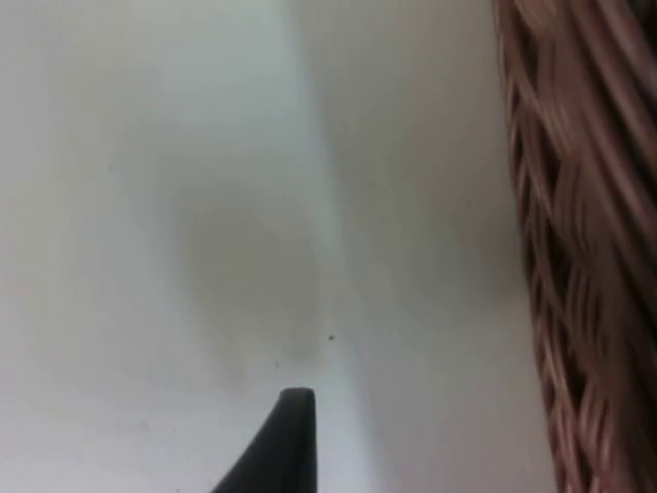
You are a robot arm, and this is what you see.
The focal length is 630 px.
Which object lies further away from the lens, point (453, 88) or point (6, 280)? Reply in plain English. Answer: In terms of distance to the camera, between point (453, 88) and point (6, 280) the larger belongs to point (453, 88).
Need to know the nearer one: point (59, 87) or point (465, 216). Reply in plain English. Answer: The nearer to the camera, of point (59, 87) and point (465, 216), is point (59, 87).
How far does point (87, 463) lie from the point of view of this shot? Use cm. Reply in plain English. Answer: In camera coordinates, point (87, 463) has a depth of 13.5 centimetres.
